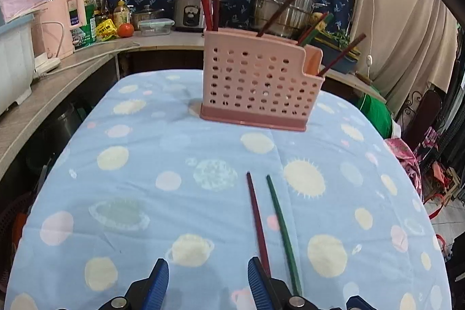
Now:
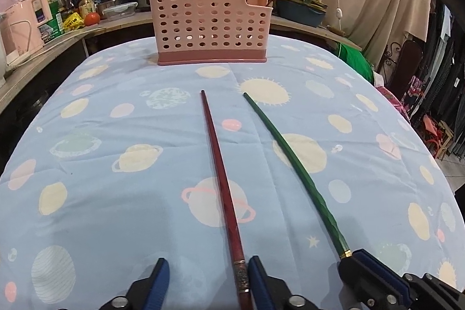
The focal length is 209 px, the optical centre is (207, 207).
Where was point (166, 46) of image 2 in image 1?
[213, 101]
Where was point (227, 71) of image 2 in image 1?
[272, 145]
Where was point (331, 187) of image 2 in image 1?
[345, 289]
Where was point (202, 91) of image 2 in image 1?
[248, 173]
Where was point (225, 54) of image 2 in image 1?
[270, 120]
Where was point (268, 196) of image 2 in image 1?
hidden
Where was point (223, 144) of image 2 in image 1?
[268, 246]
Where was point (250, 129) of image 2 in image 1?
[291, 229]
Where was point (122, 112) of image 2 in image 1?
[168, 184]
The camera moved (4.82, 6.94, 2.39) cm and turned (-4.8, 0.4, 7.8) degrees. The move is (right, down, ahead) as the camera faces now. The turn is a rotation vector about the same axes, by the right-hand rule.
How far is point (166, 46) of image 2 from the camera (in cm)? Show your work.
Same point in image 1: (213, 101)
Lens distortion: too large to triangulate
Estimated depth ≈ 25.8 cm
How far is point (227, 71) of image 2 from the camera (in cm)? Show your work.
Same point in image 1: (272, 145)
Lens distortion: too large to triangulate
Estimated depth ≈ 25.5 cm
